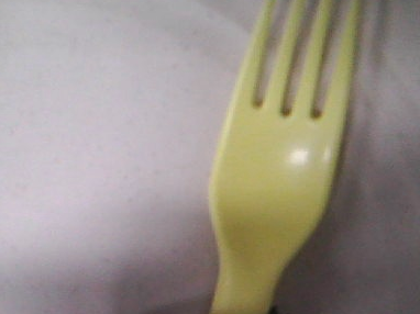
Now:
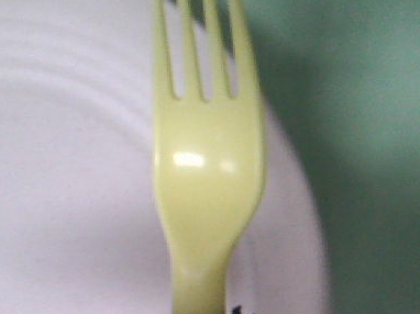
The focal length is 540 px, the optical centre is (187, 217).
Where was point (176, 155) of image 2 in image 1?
moved
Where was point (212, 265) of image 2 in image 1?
moved
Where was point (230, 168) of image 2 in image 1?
moved
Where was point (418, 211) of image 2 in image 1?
out of view
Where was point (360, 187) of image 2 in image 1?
out of view
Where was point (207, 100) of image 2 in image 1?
moved
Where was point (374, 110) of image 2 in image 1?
out of view
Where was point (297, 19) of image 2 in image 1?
out of view
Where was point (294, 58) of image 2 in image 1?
out of view
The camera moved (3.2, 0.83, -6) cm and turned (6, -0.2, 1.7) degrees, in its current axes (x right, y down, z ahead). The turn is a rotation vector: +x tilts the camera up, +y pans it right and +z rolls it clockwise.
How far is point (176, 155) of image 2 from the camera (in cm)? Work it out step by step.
In image 1: it moved, so can't triangulate
Depth by eye ≈ 11.2 cm
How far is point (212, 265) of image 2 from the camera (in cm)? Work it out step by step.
In image 1: it moved, so can't triangulate
Depth by eye ≈ 10.9 cm
